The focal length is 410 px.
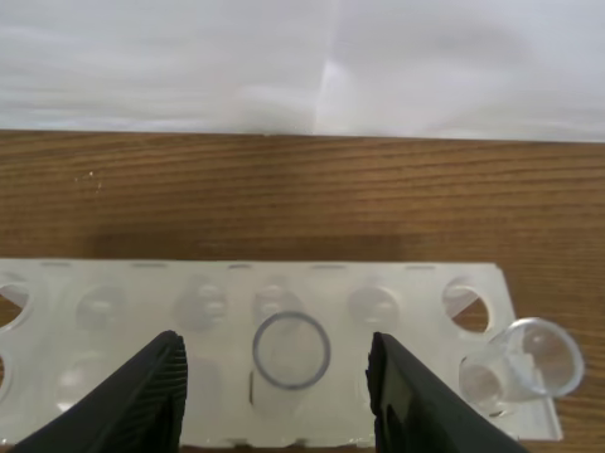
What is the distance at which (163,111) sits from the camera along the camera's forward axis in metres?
0.269

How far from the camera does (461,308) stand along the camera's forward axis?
0.144m

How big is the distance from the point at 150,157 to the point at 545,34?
246mm

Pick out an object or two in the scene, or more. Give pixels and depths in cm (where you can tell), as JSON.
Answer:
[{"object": "single tube", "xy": [293, 349], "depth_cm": 12.8}, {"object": "clear rack", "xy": [101, 313]}]

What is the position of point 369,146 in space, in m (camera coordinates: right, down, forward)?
(0.046, -0.056, 0.290)

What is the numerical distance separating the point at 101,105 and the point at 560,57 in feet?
0.930

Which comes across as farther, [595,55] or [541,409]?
[595,55]

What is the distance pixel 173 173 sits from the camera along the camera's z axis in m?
0.265

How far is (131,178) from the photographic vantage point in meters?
0.263

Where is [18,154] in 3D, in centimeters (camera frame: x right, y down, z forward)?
(-19.3, -4.9, 26.7)

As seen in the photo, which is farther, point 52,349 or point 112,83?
point 112,83

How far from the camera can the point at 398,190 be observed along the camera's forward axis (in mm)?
274

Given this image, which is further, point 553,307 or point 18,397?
point 553,307

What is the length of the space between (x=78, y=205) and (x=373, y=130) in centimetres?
20.2

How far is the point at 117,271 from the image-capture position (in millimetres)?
133

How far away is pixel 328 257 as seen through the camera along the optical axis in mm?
243

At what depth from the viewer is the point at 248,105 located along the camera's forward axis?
265 mm

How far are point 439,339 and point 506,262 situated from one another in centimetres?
14.6
